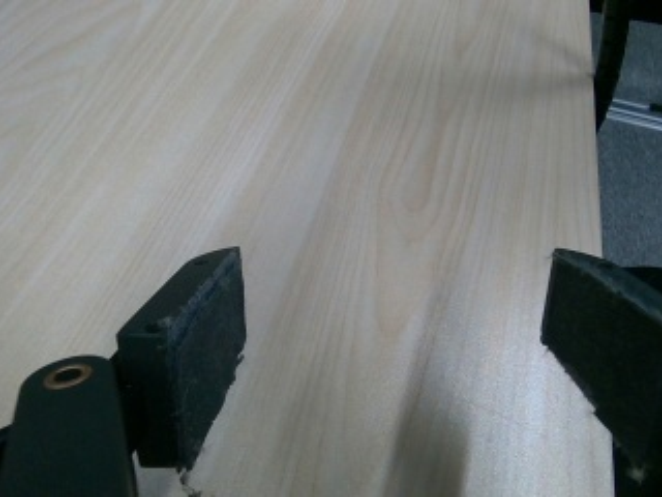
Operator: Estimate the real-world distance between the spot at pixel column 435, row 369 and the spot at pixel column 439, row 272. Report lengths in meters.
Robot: 0.035 metres.
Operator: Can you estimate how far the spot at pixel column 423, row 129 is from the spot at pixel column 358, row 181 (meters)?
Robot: 0.042 metres.
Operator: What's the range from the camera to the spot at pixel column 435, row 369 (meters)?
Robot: 0.137 metres.
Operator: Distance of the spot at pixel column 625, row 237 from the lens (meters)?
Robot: 1.009 metres.
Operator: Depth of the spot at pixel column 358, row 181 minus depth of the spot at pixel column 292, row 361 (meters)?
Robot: 0.040 metres.
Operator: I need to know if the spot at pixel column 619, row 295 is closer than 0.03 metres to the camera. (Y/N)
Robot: N.
